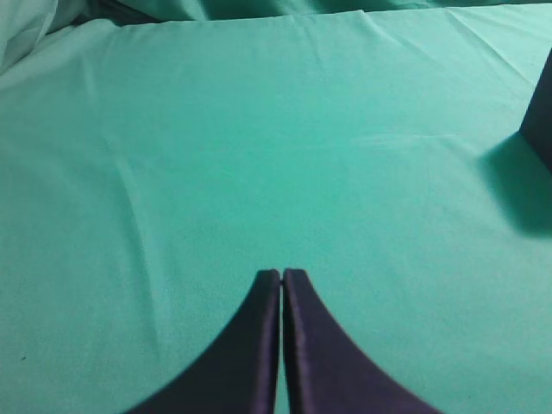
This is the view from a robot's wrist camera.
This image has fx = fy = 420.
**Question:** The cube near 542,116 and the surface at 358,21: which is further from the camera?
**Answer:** the surface at 358,21

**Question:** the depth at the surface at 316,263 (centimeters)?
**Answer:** approx. 28.7cm

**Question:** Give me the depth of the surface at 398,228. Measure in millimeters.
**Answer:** approx. 307mm

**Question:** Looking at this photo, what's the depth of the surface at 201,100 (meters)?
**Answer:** approx. 0.453m

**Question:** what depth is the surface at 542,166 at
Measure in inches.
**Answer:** approx. 13.8in

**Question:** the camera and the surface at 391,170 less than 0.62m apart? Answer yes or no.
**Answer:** yes

